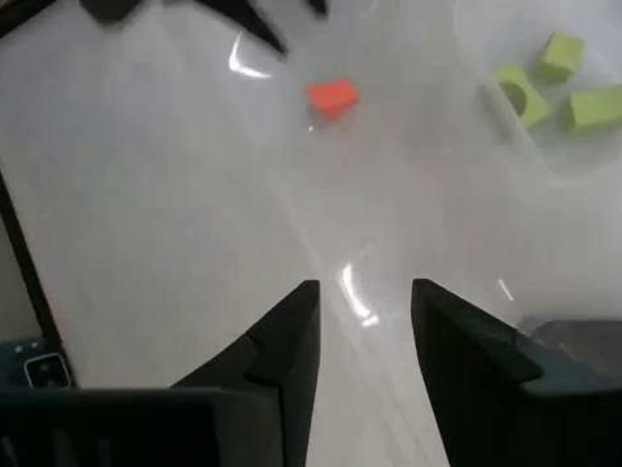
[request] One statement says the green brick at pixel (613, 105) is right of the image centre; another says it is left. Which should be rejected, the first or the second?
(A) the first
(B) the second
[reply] (B)
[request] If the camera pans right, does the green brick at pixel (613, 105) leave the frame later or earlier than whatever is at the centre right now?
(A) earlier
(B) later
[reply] (B)
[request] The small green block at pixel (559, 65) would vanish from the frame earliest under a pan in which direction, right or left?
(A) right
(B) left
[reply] (B)
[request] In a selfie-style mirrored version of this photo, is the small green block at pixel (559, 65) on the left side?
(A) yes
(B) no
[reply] (A)
